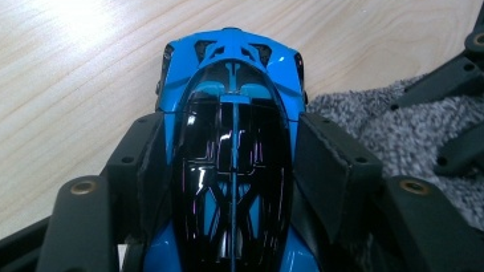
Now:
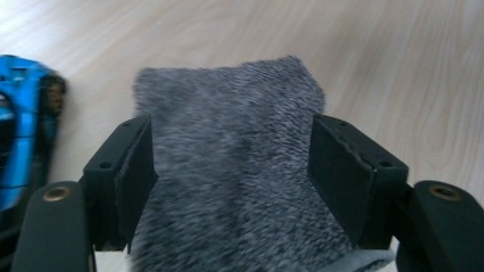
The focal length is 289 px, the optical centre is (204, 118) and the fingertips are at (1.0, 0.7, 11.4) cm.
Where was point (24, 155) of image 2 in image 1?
[297, 142]
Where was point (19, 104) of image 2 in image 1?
[274, 82]
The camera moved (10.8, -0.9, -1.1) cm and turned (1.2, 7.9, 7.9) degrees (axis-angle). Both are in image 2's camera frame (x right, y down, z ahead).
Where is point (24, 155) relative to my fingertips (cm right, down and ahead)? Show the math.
Same point in image 1: (297, 142)
Lens distortion: small
Corrected for the turn = (297, 142) rotated by (-1.2, -7.9, -7.9) degrees = (258, 137)
Shift in x = 258 - 24 = 234 px
Pixels from centre = 258 - 204 = 54 px
Depth = (focal length * move right - pixels from centre * move ahead) / shift = (289 * 10.8 - 54 * (-1.1)) / 234 = (3121.2 - (-59.4)) / 234 = 3180.6 / 234 = 13.6 cm
Right of the camera = (x - centre x) * depth / focal length = (24 - 204) * 13.6 / 289 = -8.5 cm
Down from the camera = (y - centre y) * depth / focal length = (155 - 118) * 13.6 / 289 = 1.7 cm
Offset = (right, down, depth) - fingertips = (-8.5, 1.7, 13.6) - (1.0, 0.7, 11.4) = (-9.5, 1.0, 2.2) cm
Would the fingertips close on that exact spot? no
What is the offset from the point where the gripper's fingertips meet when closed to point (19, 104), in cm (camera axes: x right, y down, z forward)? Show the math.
Same point in image 1: (274, 82)
Lens distortion: small
Corrected for the turn = (274, 82) rotated by (-1.2, -7.9, -7.9) degrees = (228, 83)
Shift in x = 228 - 19 = 209 px
Pixels from centre = 228 - 204 = 24 px
Depth = (focal length * move right - pixels from centre * move ahead) / shift = (289 * 10.8 - 24 * (-1.1)) / 209 = (3121.2 - (-26.4)) / 209 = 3147.6 / 209 = 15.1 cm
Right of the camera = (x - centre x) * depth / focal length = (19 - 204) * 15.1 / 289 = -9.7 cm
Down from the camera = (y - centre y) * depth / focal length = (104 - 118) * 15.1 / 289 = -0.7 cm
Offset = (right, down, depth) - fingertips = (-9.7, -0.7, 15.1) - (1.0, 0.7, 11.4) = (-10.7, -1.4, 3.7) cm
Would the fingertips close on that exact spot? no
